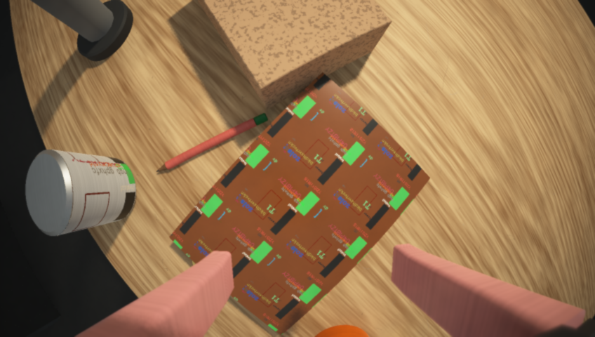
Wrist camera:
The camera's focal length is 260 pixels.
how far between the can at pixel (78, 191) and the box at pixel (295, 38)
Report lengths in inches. About 8.6 in
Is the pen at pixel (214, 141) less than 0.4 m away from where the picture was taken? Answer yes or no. Yes
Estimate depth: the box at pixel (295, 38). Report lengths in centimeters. About 20.2 cm
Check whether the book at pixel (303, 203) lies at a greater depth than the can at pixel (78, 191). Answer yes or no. Yes
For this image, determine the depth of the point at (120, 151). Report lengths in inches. About 10.2 in
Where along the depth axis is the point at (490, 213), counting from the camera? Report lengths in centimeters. About 27.2 cm
